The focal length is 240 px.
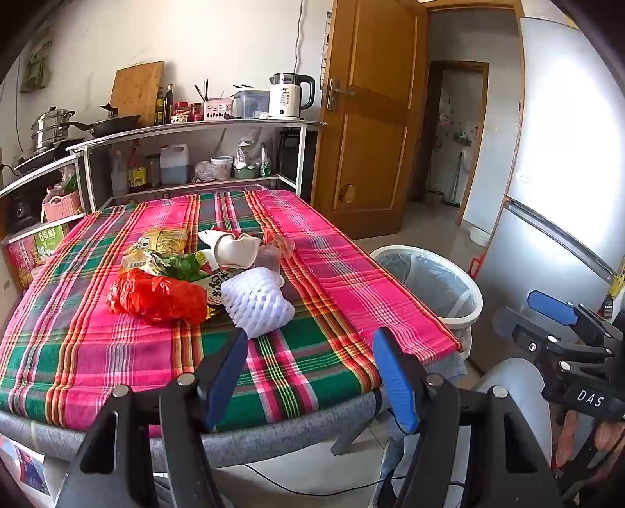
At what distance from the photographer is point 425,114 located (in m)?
2.227

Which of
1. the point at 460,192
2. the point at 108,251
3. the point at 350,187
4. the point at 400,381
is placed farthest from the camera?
the point at 460,192

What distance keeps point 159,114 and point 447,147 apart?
3493mm

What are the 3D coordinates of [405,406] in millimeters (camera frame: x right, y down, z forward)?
(33, 47, 68)

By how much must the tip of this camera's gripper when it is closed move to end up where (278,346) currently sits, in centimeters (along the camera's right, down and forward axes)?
(-2.7, 3.4, 7.5)

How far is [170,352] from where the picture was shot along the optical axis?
0.588ft

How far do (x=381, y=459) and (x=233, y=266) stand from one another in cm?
63.1

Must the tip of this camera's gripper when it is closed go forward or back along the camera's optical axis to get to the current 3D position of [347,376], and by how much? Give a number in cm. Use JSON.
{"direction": "forward", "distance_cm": 4.6}

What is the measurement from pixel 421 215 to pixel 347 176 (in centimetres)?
142.1

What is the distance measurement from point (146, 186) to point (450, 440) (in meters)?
1.420

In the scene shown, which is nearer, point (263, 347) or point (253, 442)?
point (253, 442)

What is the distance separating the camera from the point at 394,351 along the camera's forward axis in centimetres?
9.3

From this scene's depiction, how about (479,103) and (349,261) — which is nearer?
(349,261)

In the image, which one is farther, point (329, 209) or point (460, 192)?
point (460, 192)

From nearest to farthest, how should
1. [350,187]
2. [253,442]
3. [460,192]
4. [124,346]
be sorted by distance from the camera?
[253,442], [124,346], [350,187], [460,192]

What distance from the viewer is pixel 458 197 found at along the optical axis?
122.49 inches

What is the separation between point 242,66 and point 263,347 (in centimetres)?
152.2

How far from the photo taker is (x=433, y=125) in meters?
2.361

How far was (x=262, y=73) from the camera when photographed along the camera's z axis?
3.499 feet

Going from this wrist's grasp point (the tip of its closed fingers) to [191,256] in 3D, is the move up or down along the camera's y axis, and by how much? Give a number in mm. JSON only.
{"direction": "up", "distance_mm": 48}

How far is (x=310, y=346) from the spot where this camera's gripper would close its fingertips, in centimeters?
8.4

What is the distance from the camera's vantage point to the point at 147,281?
18.3cm

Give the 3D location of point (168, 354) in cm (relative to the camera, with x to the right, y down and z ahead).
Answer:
(-12.4, 7.6, 17.7)

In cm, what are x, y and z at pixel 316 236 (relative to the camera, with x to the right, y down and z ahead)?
(1.2, -5.4, 39.5)

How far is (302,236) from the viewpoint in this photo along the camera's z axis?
1.294 feet

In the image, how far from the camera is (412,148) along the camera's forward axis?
1410 mm

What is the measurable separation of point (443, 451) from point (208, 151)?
4.951ft
